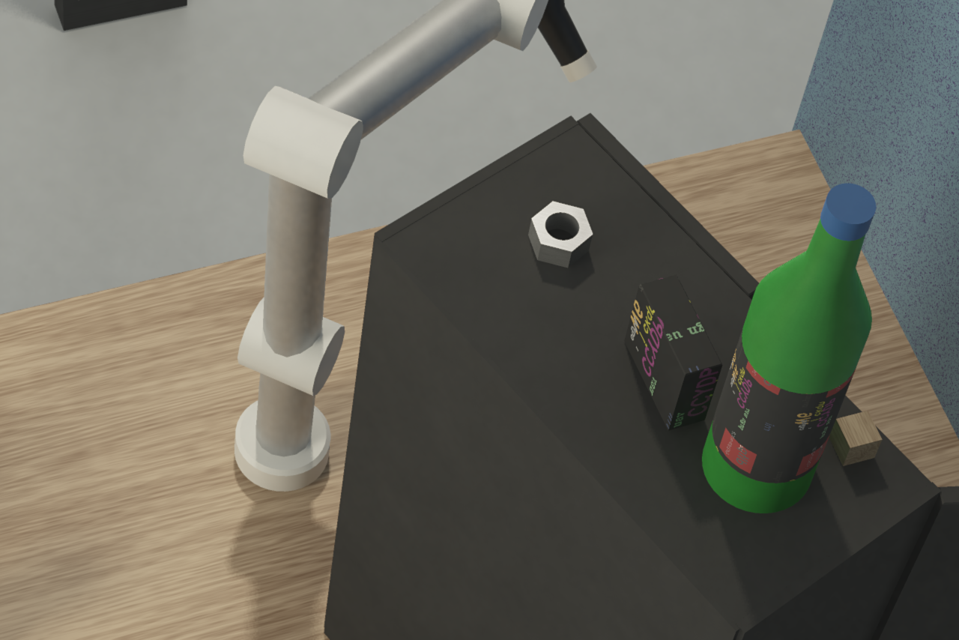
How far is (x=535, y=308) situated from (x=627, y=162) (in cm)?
15.0

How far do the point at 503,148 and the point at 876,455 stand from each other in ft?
6.380

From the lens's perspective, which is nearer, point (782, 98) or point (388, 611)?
point (388, 611)

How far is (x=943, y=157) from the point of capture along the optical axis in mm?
2583

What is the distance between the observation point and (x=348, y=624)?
2449 millimetres

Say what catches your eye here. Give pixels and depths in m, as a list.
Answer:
- nut (564, 222): 2.032 m

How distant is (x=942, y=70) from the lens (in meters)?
2.544

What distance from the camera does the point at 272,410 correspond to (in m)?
2.504

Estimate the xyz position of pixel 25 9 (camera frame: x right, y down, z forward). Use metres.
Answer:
(-0.618, -0.423, 3.911)

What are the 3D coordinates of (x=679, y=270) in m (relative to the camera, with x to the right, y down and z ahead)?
(0.141, -0.035, 2.031)

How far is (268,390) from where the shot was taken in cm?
248.3

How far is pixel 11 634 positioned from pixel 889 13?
3.162 ft

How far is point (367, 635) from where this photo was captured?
2.425m

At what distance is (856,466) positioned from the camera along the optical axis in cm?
195.5

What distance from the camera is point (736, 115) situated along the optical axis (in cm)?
393.8

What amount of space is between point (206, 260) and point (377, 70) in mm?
1511

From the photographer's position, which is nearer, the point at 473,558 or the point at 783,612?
the point at 783,612
